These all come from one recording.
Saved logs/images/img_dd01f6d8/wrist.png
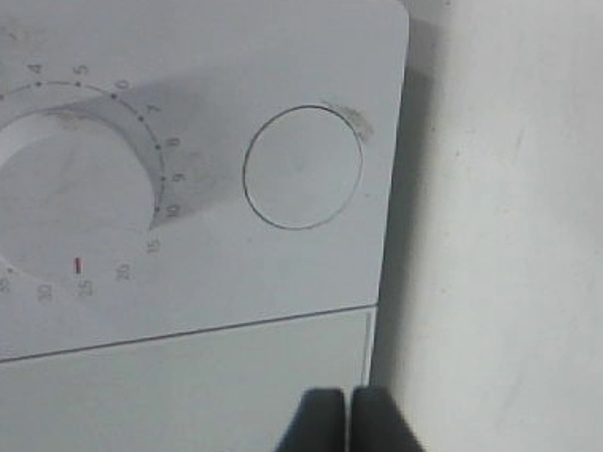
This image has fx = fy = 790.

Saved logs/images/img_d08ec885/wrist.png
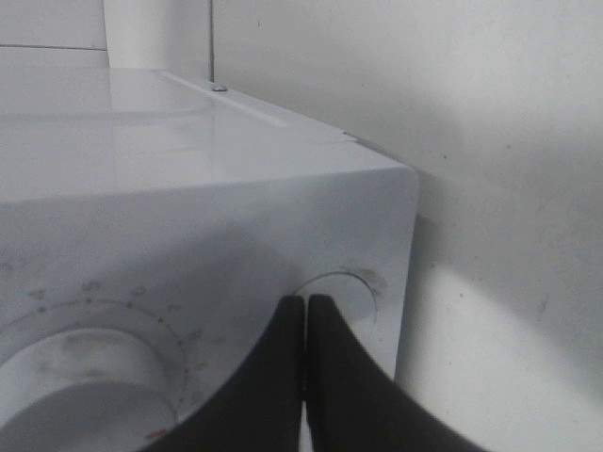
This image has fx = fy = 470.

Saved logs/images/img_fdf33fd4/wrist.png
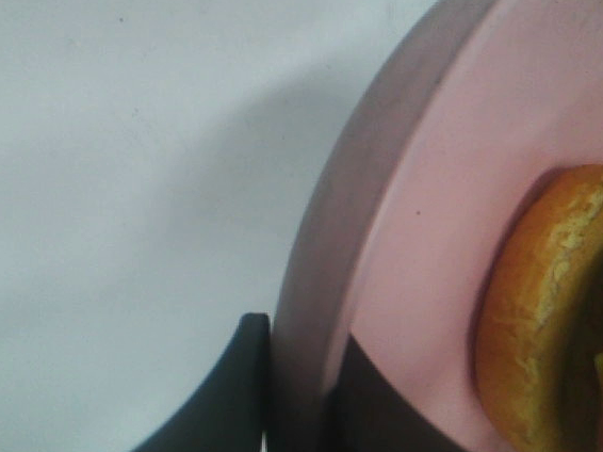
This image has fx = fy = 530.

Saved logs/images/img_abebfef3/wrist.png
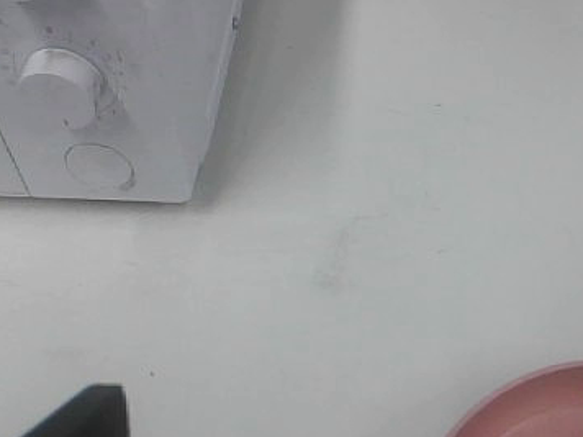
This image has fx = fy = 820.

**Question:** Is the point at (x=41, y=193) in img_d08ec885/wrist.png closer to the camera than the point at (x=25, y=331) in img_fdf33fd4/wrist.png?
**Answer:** Yep.

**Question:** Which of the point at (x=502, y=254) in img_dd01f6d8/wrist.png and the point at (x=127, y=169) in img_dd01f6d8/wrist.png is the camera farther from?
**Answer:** The point at (x=502, y=254) in img_dd01f6d8/wrist.png.

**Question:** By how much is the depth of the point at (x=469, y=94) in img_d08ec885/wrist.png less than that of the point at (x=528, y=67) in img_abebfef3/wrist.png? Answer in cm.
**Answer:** 42cm.

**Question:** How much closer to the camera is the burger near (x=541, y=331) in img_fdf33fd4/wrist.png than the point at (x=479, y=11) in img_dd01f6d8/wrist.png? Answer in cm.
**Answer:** 7cm.

